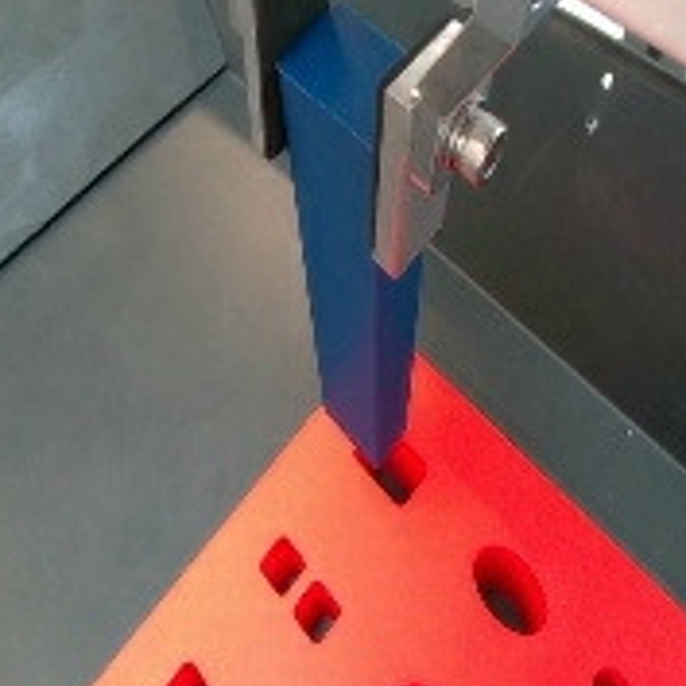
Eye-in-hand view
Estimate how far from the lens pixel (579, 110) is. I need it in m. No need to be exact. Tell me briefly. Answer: The distance between the lens and pixel (579, 110) is 0.32 m.
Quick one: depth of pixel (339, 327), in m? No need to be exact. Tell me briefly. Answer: The camera is separated from pixel (339, 327) by 0.19 m.
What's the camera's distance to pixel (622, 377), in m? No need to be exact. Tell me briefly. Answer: From the viewpoint of this photo, pixel (622, 377) is 0.37 m away.
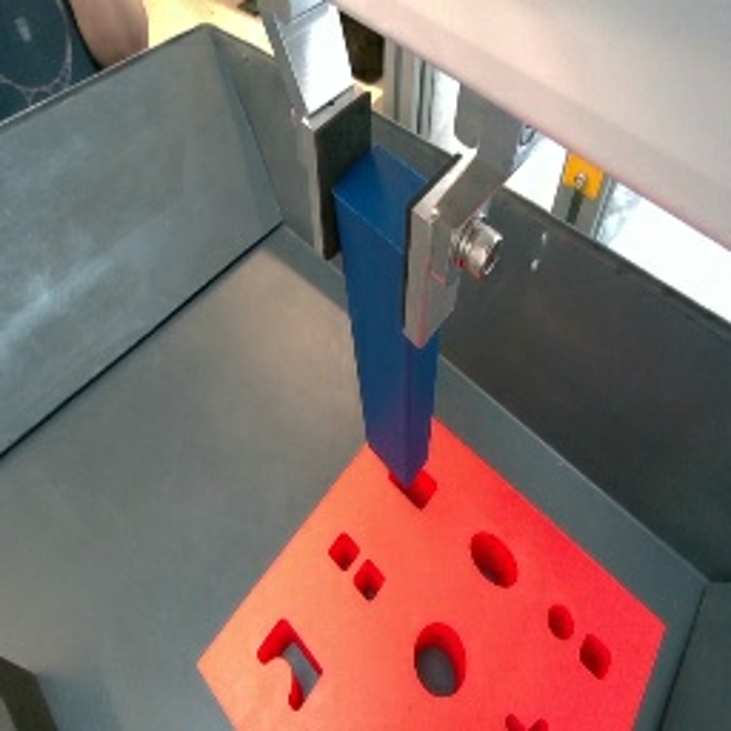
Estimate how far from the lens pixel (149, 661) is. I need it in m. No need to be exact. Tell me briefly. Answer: The distance between the lens and pixel (149, 661) is 0.34 m.
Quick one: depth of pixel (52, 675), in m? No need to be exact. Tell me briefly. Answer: The camera is separated from pixel (52, 675) by 0.34 m.
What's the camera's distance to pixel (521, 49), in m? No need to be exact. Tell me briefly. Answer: From the viewpoint of this photo, pixel (521, 49) is 0.07 m away.
